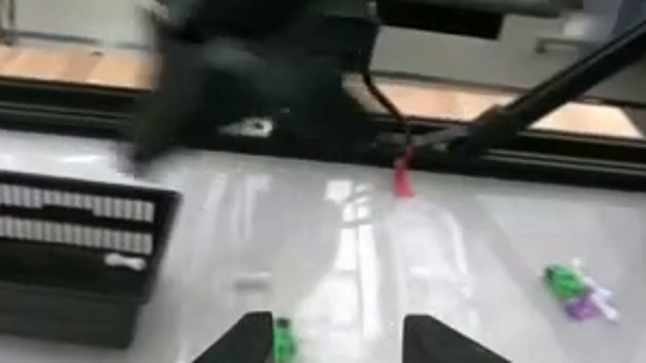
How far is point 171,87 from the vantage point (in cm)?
33.2

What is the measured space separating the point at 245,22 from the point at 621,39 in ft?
1.252

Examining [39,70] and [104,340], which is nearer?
[104,340]

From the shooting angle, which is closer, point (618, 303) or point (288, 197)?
point (618, 303)

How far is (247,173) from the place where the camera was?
1.931ft

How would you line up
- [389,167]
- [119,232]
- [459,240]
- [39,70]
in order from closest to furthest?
[119,232] → [459,240] → [389,167] → [39,70]

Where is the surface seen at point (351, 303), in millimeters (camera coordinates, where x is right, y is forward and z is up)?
(18, 468, -82)

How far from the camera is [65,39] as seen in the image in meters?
2.789

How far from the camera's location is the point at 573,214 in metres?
0.603

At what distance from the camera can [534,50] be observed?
10.697 ft

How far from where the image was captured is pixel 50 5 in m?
3.072

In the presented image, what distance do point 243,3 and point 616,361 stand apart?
330mm

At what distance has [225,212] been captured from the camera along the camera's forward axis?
537mm

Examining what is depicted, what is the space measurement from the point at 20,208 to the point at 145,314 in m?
0.116

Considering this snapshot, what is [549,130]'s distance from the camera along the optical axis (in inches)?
27.39

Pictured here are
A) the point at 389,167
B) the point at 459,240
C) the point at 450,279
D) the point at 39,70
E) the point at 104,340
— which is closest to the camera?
the point at 104,340

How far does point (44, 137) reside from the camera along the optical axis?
1.955 ft

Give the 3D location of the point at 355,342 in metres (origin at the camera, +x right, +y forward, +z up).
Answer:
(0.020, 0.439, -0.102)

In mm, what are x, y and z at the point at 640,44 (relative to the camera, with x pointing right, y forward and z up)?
(251, 578, 108)

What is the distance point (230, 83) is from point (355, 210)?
0.262 meters

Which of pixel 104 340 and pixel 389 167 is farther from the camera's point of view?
pixel 389 167

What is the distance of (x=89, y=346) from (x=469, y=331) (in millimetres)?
242

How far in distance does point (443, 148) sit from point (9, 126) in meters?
0.381
